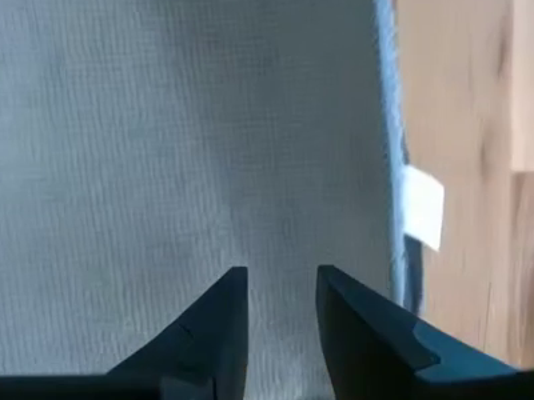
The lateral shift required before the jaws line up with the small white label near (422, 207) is 2 inches right.
